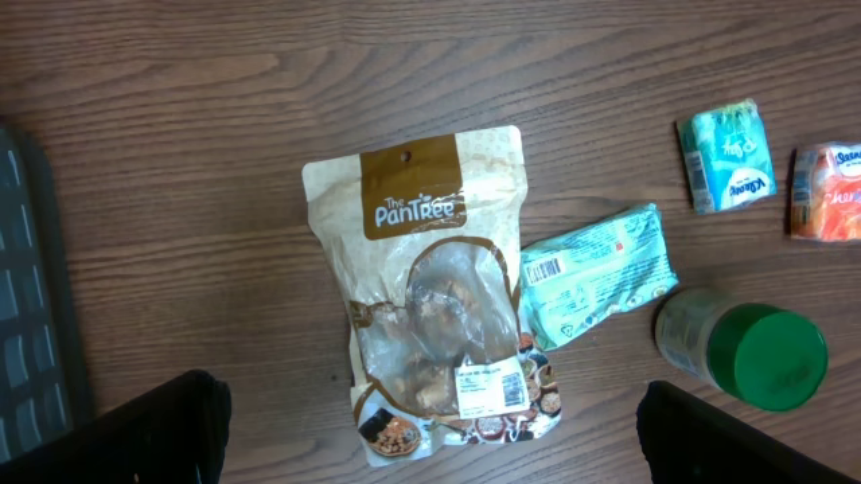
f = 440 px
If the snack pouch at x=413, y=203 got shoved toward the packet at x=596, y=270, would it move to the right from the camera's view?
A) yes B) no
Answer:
A) yes
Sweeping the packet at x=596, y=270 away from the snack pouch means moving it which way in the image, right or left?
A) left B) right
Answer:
B) right
